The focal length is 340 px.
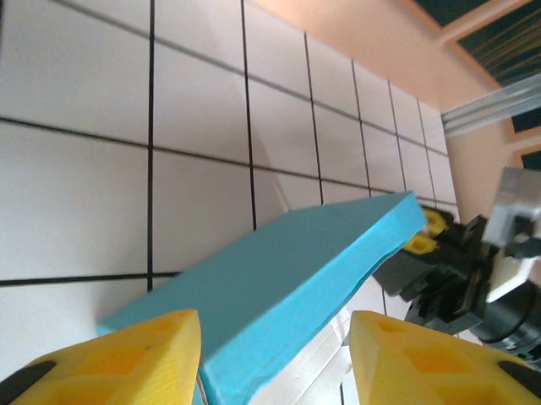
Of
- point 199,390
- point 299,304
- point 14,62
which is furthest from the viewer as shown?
point 14,62

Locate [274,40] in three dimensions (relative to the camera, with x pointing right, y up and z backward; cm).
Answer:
(0.6, 19.1, -38.8)

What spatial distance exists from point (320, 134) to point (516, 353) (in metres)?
0.28

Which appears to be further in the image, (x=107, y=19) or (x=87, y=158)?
(x=107, y=19)

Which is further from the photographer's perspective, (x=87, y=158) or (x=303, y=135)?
(x=303, y=135)

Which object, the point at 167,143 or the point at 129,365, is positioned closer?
the point at 129,365

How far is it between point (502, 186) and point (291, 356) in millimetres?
169

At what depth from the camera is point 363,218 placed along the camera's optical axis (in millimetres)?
229

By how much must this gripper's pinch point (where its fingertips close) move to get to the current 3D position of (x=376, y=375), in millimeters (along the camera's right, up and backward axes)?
(22, -3, 21)

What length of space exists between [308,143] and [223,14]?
16.3 cm

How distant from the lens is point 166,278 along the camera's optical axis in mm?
252

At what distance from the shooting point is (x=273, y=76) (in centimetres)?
37.5

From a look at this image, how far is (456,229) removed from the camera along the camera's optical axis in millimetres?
260

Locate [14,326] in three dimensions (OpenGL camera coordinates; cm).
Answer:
(-14.6, -7.0, -19.0)

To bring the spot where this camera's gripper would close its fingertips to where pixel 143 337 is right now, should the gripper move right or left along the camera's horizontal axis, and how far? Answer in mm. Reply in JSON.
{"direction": "left", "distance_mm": 29}

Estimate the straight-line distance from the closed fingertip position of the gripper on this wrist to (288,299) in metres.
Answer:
0.06

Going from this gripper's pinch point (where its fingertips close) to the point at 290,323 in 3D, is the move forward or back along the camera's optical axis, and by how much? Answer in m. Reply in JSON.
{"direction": "forward", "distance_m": 0.056}

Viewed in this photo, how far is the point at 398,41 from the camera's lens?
1.511ft

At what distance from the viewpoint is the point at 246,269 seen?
21.3 cm

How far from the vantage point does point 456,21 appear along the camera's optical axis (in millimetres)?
430

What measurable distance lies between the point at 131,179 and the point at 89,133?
4.3 centimetres

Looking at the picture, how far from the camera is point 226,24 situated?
345 mm

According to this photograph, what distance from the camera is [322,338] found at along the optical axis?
343 mm

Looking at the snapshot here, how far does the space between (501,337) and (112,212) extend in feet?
0.96

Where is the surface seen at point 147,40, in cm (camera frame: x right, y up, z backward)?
(-10.3, 13.9, -28.2)

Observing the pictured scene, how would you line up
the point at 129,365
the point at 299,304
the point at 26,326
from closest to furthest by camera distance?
the point at 129,365 < the point at 299,304 < the point at 26,326

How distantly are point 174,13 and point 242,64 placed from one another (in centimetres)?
7.8
